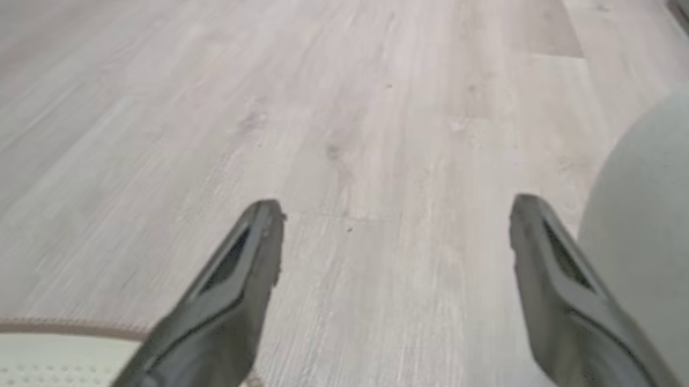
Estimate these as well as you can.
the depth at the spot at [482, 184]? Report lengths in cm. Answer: roughly 92.2 centimeters
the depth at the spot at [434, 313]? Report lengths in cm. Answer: roughly 72.7 centimeters
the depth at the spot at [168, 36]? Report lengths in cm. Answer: roughly 135.4 centimeters
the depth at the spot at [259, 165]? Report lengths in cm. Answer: roughly 96.2 centimeters
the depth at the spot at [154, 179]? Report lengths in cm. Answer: roughly 94.0 centimeters
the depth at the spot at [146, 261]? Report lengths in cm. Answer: roughly 80.4 centimeters
